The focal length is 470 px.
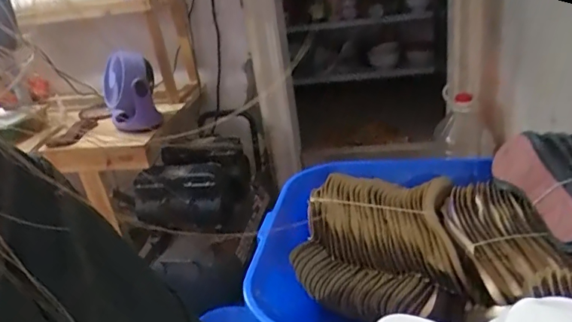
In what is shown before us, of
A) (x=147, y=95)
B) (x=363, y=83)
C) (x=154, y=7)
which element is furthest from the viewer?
(x=363, y=83)

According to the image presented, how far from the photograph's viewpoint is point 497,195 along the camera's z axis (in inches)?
30.03

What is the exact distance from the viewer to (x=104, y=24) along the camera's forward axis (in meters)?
1.62

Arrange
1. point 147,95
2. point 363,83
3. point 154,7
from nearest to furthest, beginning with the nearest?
point 147,95, point 154,7, point 363,83

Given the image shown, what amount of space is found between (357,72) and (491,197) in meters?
2.10

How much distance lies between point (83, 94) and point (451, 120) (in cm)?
131.9

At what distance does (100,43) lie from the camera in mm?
1630

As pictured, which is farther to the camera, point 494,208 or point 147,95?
point 147,95

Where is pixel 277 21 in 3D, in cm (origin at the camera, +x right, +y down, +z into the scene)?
(-3.1, -49.7, 168.4)

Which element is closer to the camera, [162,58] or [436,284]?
[436,284]

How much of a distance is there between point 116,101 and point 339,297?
0.97 meters

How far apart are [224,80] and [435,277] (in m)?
1.33

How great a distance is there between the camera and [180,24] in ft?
5.42

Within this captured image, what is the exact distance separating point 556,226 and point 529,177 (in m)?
0.13

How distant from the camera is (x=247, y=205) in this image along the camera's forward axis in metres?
1.79

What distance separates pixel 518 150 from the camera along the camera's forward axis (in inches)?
30.45

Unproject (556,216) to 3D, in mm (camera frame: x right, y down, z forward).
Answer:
(391, 80, 682)

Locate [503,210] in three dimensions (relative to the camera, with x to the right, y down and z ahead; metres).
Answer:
(0.352, 0.080, 0.766)

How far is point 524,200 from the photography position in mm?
769

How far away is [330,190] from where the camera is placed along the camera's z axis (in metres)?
0.85

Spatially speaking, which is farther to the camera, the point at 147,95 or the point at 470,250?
the point at 147,95

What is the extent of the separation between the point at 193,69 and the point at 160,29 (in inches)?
6.85

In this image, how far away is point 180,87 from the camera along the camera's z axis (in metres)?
1.72
